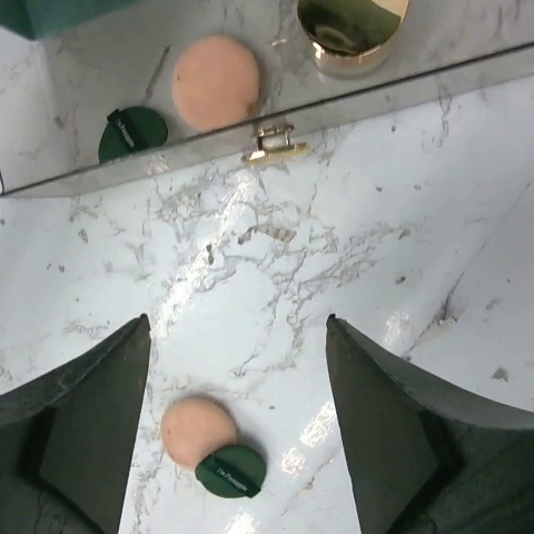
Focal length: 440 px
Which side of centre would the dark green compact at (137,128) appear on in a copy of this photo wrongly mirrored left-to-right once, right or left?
right
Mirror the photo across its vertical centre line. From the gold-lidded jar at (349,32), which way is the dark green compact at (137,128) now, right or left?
right
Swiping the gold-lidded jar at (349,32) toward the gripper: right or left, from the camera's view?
left
